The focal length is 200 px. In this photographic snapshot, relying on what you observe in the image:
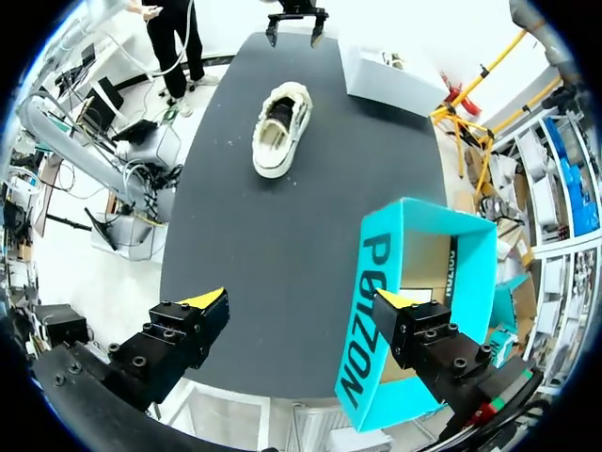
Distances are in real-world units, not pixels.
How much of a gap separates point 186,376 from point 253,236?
1.236 ft

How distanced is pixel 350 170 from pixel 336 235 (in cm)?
15.0

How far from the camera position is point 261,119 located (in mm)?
342

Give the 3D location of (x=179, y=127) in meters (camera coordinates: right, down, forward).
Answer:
(-0.912, -0.711, 1.145)

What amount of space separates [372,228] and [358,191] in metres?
0.109

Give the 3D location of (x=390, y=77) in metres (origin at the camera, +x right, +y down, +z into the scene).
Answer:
(0.232, -0.381, 0.378)

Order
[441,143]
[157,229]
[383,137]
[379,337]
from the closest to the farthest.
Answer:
[379,337], [383,137], [157,229], [441,143]

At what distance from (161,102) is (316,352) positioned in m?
2.098

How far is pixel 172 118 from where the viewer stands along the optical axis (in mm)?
1169

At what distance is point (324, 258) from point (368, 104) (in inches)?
17.54

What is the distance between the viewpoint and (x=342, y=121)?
45.0 cm

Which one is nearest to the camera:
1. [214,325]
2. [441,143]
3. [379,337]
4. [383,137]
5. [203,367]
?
[214,325]

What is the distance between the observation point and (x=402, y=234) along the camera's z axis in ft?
0.801

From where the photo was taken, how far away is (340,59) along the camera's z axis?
510mm

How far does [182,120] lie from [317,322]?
62.30 inches

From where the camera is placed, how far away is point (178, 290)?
1.110 ft

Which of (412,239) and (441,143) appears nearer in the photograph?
(412,239)

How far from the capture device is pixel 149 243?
88.2cm

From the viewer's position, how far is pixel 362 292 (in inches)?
13.03

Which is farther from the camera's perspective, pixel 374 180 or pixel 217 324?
pixel 374 180

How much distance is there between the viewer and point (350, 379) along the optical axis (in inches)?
10.84

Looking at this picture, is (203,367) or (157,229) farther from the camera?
(157,229)

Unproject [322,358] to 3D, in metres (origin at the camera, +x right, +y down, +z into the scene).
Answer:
(0.041, 0.278, 0.341)
